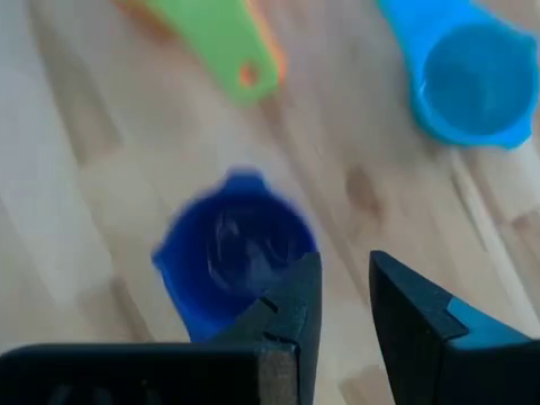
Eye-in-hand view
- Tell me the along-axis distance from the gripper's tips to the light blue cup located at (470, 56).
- 12.2 cm
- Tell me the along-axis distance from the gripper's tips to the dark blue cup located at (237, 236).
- 8.9 cm
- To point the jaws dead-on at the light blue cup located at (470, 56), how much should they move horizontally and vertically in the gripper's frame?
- 7.6 cm right and 6.1 cm up
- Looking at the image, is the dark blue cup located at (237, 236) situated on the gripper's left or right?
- left
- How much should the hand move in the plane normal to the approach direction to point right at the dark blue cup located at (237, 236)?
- 5.4 cm left and 3.4 cm down
